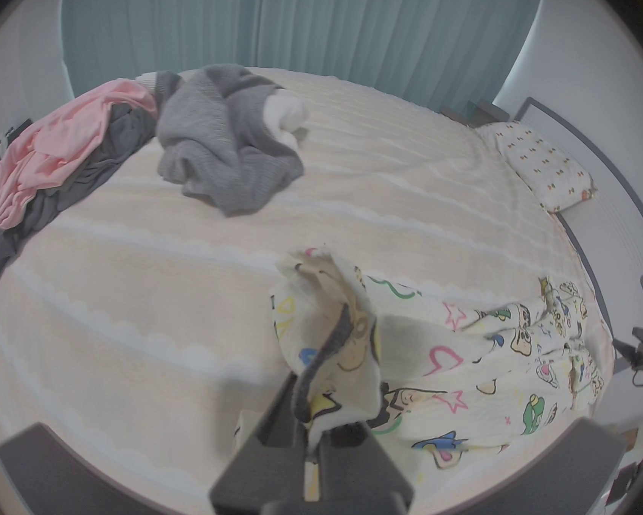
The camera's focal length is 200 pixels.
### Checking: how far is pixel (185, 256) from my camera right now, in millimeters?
131

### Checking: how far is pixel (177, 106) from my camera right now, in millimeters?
124

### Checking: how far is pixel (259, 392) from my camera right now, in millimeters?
94

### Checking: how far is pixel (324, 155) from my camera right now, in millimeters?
251

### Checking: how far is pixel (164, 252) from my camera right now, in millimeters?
128

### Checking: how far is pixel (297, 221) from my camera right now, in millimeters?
174

